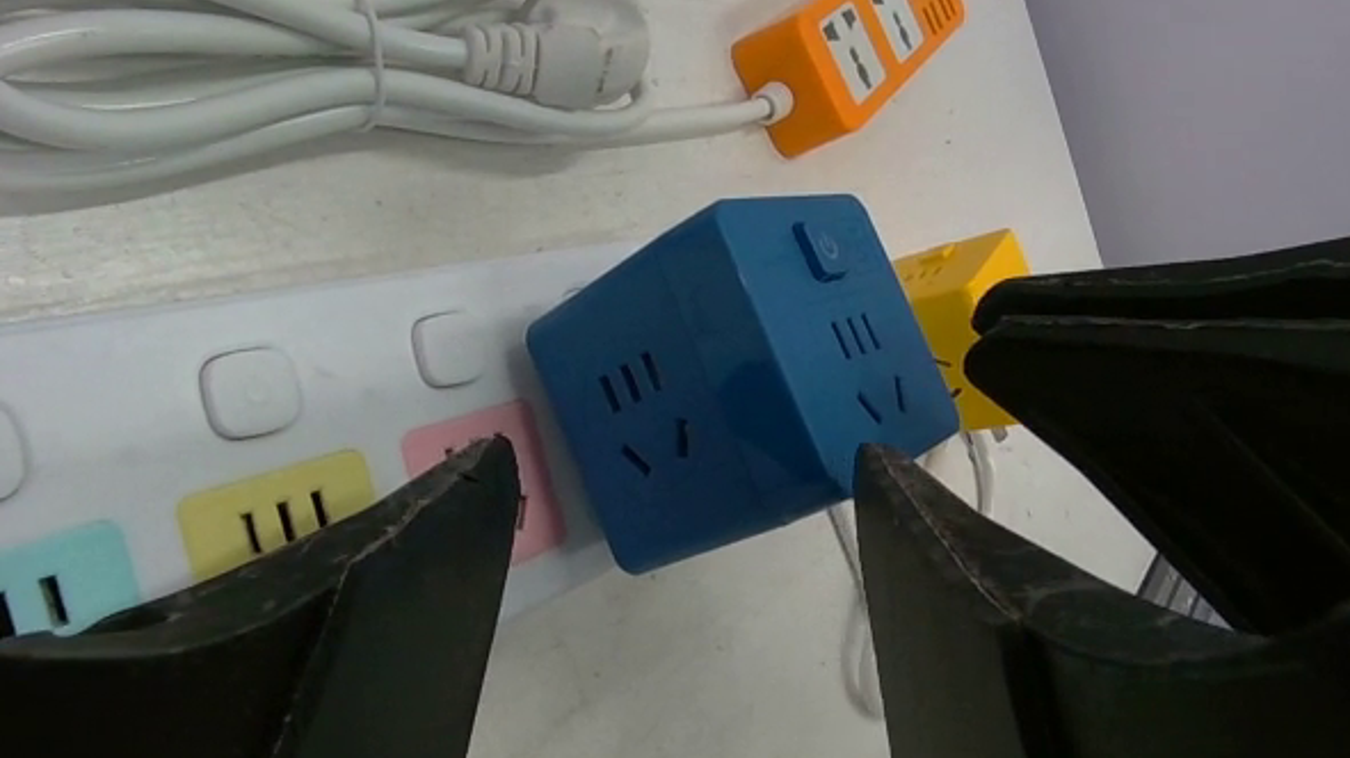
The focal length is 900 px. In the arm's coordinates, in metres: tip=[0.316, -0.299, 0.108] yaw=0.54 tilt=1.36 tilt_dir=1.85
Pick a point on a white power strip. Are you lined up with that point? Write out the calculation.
White power strip: pixel (161, 430)
Going straight down, the gripper lands at: (395, 521)
Gap right in the picture ≈ -0.060 m
Gap up in the picture ≈ 0.003 m
Picture right, in the arm's axes = (cos(yaw), sin(yaw)) = (cos(0.54), sin(0.54)) = (0.858, 0.514)
Picture up, in the arm's axes = (-sin(yaw), cos(yaw)) = (-0.514, 0.858)
Move = gap right × picture right + gap up × picture up = -0.060 × (0.858, 0.514) + 0.003 × (-0.514, 0.858) = (-0.053, -0.028) m
Target = tip + move = (0.316, -0.299) + (-0.053, -0.028) = (0.263, -0.327) m
Distance to move = √((-0.053)² + (-0.028)²) = 0.060 m
Lined up (within 0.02 m)? 0.060 ≥ 0.02, so no
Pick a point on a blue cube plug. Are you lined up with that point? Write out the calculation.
Blue cube plug: pixel (722, 373)
Going straight down, the gripper lands at: (395, 521)
Gap right in the picture ≈ 0.011 m
Gap up in the picture ≈ 0.018 m
Picture right, in the arm's axes = (cos(yaw), sin(yaw)) = (cos(0.54), sin(0.54)) = (0.858, 0.514)
Picture up, in the arm's axes = (-sin(yaw), cos(yaw)) = (-0.514, 0.858)
Move = gap right × picture right + gap up × picture up = 0.011 × (0.858, 0.514) + 0.018 × (-0.514, 0.858) = (0.000, 0.021) m
Target = tip + move = (0.316, -0.299) + (0.000, 0.021) = (0.316, -0.278) m
Distance to move = √(0.000² + 0.021²) = 0.021 m
Lined up (within 0.02 m)? 0.021 ≥ 0.02, so no
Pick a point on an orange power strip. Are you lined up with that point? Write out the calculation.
Orange power strip: pixel (846, 53)
Going straight down, the gripper lands at: (395, 521)
Gap right in the picture ≈ 0.135 m
Gap up in the picture ≈ 0.191 m
Picture right, in the arm's axes = (cos(yaw), sin(yaw)) = (cos(0.54), sin(0.54)) = (0.858, 0.514)
Picture up, in the arm's axes = (-sin(yaw), cos(yaw)) = (-0.514, 0.858)
Move = gap right × picture right + gap up × picture up = 0.135 × (0.858, 0.514) + 0.191 × (-0.514, 0.858) = (0.018, 0.233) m
Target = tip + move = (0.316, -0.299) + (0.018, 0.233) = (0.334, -0.066) m
Distance to move = √(0.018² + 0.233²) = 0.234 m
Lined up (within 0.02 m)? 0.234 ≥ 0.02, so no
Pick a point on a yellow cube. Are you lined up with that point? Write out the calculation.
Yellow cube: pixel (946, 277)
Going straight down, the gripper lands at: (395, 521)
Gap right in the picture ≈ 0.182 m
Gap up in the picture ≈ 0.110 m
Picture right, in the arm's axes = (cos(yaw), sin(yaw)) = (cos(0.54), sin(0.54)) = (0.858, 0.514)
Picture up, in the arm's axes = (-sin(yaw), cos(yaw)) = (-0.514, 0.858)
Move = gap right × picture right + gap up × picture up = 0.182 × (0.858, 0.514) + 0.110 × (-0.514, 0.858) = (0.100, 0.188) m
Target = tip + move = (0.316, -0.299) + (0.100, 0.188) = (0.416, -0.111) m
Distance to move = √(0.100² + 0.188²) = 0.213 m
Lined up (within 0.02 m)? 0.213 ≥ 0.02, so no
